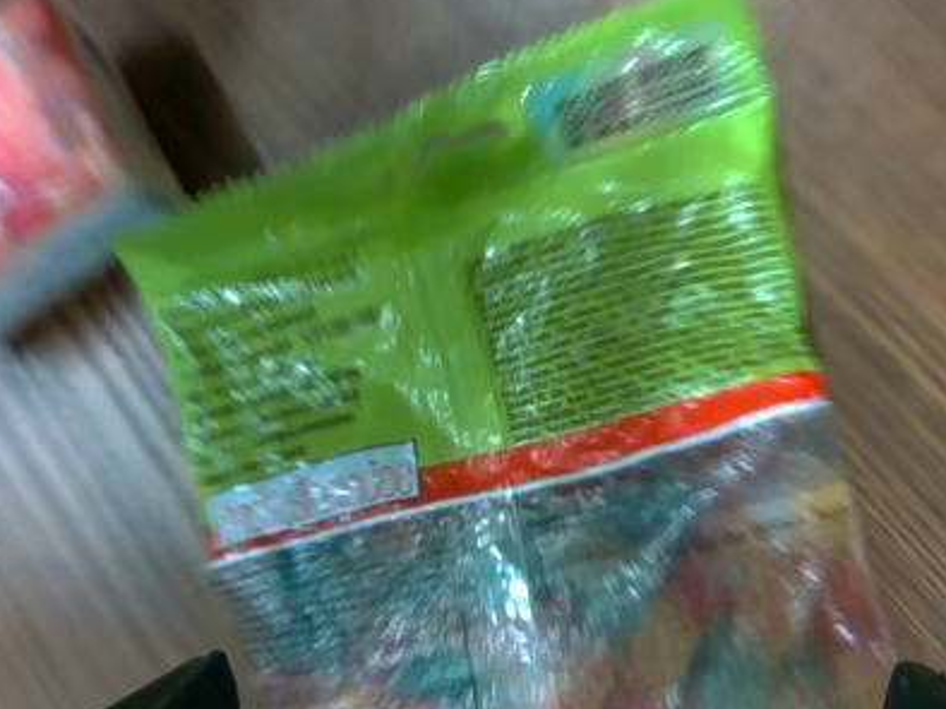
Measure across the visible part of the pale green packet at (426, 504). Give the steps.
Actual size ≈ 13.2 cm
Edge pixels: (212, 567), (821, 391)
Apparent size = √((821 - 212)² + (567 - 391)²) = 634 px
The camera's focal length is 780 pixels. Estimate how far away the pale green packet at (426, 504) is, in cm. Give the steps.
Depth = focal length · actual size / apparent size = 780 · 13.2 / 634 = 16.2 cm
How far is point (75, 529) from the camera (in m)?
0.195
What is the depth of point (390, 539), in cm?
16.0
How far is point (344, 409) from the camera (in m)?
0.161
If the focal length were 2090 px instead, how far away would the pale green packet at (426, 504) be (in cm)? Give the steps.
Depth = focal length · actual size / apparent size = 2090 · 13.2 / 634 = 43.5 cm
